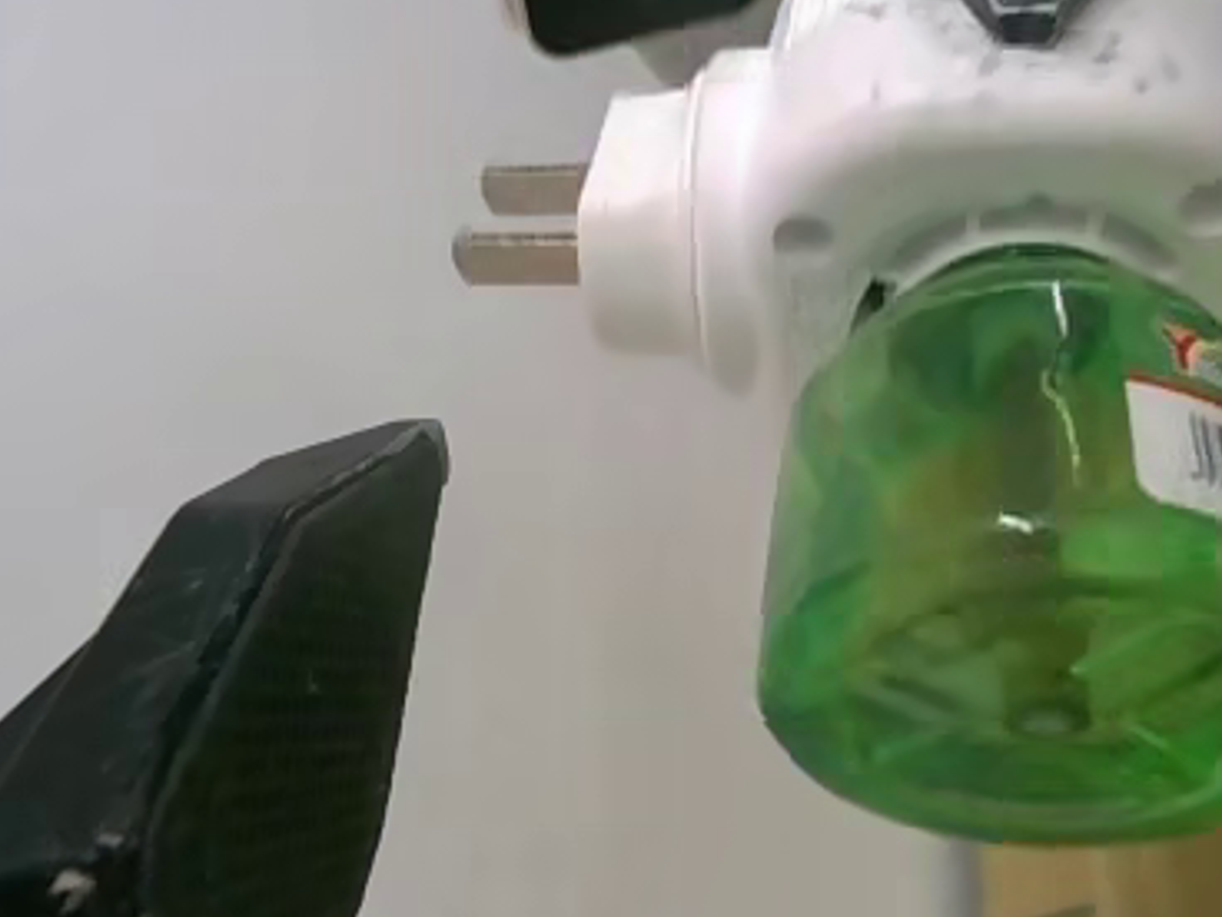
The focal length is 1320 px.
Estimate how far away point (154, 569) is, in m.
0.074
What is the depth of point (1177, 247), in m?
0.111
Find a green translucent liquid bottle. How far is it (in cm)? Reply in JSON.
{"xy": [1060, 622], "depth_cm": 8.8}
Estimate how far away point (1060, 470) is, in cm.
8.9
